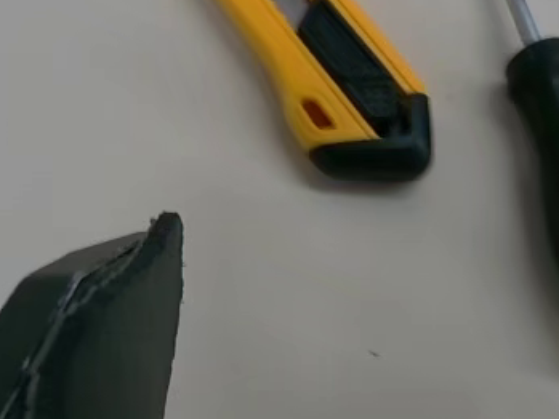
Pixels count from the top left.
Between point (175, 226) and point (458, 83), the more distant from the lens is point (458, 83).
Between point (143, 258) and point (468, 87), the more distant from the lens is point (468, 87).
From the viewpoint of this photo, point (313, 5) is 18.1 cm away.
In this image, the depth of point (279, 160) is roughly 17.5 cm.
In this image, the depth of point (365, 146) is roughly 16.4 cm.
